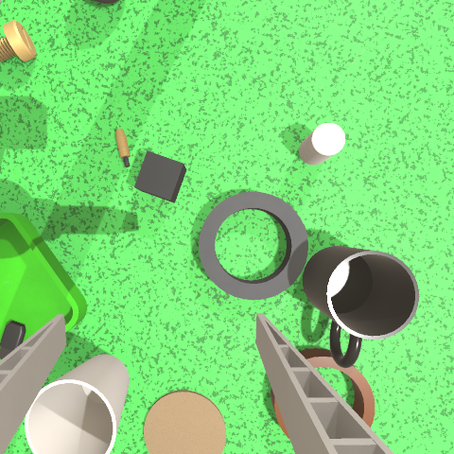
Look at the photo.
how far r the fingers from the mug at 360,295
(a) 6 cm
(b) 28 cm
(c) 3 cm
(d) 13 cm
b
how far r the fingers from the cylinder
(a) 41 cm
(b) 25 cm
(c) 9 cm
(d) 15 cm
b
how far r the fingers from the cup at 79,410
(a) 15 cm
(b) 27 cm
b
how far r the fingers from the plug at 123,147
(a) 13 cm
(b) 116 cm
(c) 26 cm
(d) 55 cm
c
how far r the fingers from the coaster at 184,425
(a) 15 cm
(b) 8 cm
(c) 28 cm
c
